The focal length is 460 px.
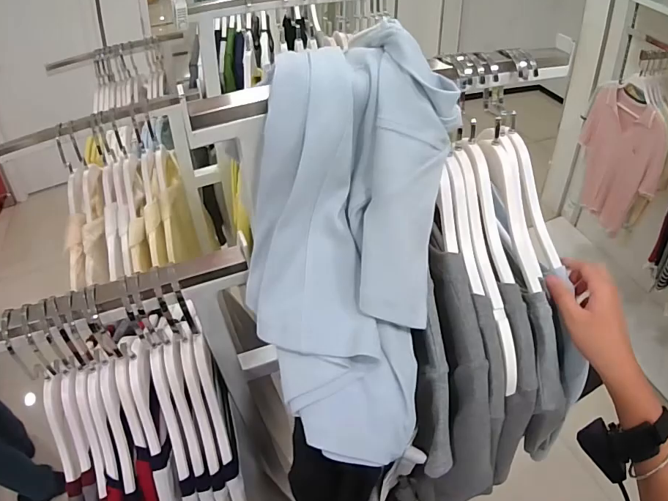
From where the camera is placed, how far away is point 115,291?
14.86 inches

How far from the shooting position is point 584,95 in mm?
1890

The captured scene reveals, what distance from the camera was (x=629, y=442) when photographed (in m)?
0.33

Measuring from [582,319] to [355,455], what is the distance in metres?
0.23

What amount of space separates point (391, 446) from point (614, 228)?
1.59 meters

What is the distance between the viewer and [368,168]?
1.127 ft

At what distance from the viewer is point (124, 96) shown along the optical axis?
1067 millimetres

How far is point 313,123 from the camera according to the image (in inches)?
12.30

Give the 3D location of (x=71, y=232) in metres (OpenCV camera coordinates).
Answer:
(-0.458, -0.019, 0.695)

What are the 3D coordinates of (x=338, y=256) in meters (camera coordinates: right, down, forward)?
(0.003, 0.005, 0.356)

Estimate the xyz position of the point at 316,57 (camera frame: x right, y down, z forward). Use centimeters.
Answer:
(-1.5, -14.3, 31.8)

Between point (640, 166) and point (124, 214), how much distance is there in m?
1.59

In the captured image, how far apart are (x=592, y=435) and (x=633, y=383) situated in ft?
0.24

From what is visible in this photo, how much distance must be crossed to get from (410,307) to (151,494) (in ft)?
1.13

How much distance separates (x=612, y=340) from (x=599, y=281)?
60 millimetres

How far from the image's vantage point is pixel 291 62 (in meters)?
0.31

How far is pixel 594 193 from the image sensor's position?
1.63 meters

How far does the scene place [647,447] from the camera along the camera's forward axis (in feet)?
1.00
